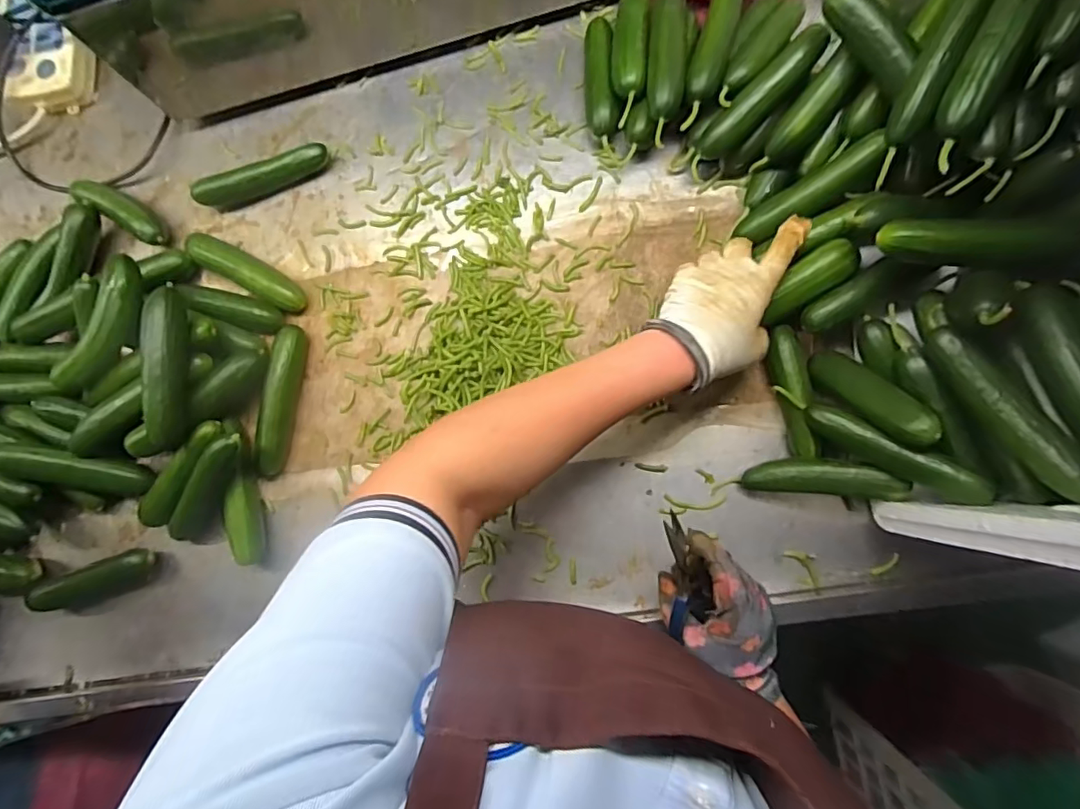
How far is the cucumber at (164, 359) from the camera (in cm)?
47.9
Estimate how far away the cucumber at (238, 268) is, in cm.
53.6
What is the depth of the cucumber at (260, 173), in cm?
55.2
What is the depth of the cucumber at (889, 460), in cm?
40.8
